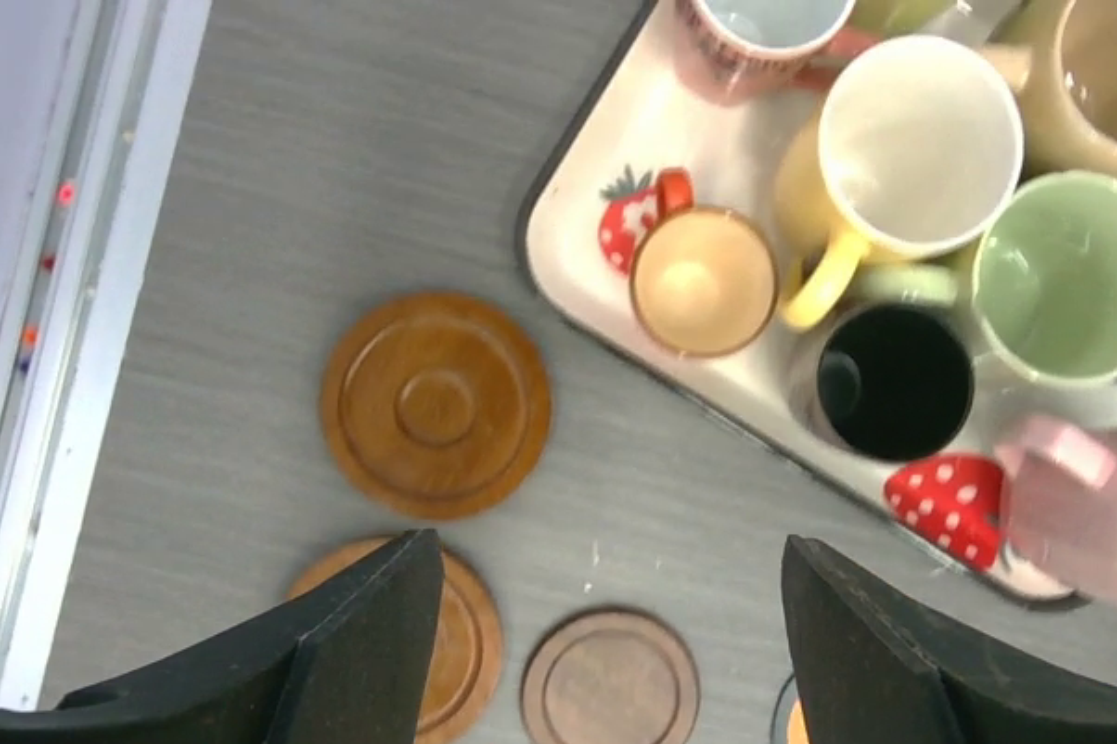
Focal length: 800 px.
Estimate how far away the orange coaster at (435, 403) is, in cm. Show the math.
Actual size ≈ 10.9 cm
Edges: (320, 406), (550, 406)
Size in pixels = 550 − 320 = 230 px
Depth = focal length × actual size / size in pixels = 800 × 10.9 / 230 = 37.9 cm
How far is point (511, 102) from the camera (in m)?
0.388
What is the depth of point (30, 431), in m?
0.400
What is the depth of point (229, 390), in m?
0.383
